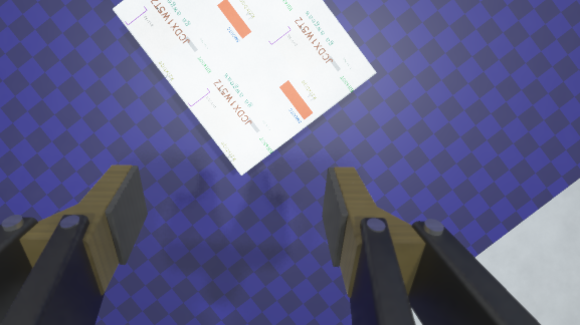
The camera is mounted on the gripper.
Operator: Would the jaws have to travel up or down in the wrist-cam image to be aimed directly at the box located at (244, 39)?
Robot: Should be up.
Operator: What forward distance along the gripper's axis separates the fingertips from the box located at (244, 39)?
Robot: Still 9.8 centimetres.
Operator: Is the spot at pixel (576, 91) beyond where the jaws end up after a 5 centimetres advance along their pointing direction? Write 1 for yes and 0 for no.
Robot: 1
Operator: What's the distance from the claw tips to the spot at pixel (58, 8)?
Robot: Roughly 18.9 centimetres.
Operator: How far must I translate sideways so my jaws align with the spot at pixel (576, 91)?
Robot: I'd say 22.0 centimetres right.
